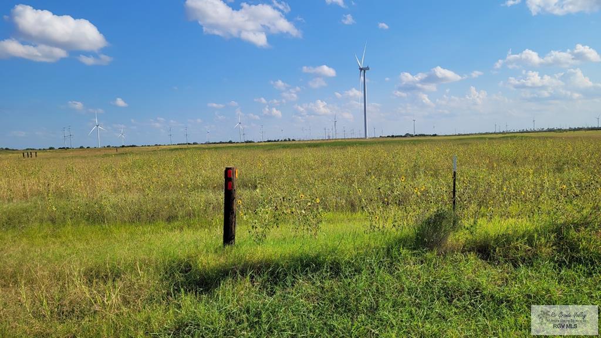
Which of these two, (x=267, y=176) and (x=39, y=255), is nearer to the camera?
(x=39, y=255)

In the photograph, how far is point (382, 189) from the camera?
8508 millimetres

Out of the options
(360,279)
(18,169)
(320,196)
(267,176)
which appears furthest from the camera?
(18,169)

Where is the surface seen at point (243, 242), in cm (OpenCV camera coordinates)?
(-93, 118, 527)

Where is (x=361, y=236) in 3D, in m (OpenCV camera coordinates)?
(0.98, 1.09, 5.21)

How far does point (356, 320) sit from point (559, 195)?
511 cm

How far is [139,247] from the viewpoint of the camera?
5.41 metres

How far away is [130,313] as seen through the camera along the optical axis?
11.8 feet

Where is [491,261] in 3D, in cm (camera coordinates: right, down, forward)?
(268, 130, 456)

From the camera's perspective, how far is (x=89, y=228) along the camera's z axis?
24.2 ft

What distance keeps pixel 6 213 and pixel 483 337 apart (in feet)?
34.1

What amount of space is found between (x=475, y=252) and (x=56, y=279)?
232 inches

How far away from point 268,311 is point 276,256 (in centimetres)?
118

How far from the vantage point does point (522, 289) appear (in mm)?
3711

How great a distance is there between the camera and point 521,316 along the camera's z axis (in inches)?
130

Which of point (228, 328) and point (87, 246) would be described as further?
point (87, 246)

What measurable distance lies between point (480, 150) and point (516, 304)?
64.1 feet

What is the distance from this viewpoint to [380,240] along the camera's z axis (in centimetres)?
494

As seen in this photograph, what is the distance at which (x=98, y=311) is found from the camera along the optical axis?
3707 millimetres

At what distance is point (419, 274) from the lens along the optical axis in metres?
3.98

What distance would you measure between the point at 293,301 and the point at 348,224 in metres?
3.17

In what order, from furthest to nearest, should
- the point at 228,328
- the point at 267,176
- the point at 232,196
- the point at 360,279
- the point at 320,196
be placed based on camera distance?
the point at 267,176 > the point at 320,196 > the point at 232,196 > the point at 360,279 > the point at 228,328

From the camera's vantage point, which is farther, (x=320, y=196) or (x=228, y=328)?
(x=320, y=196)
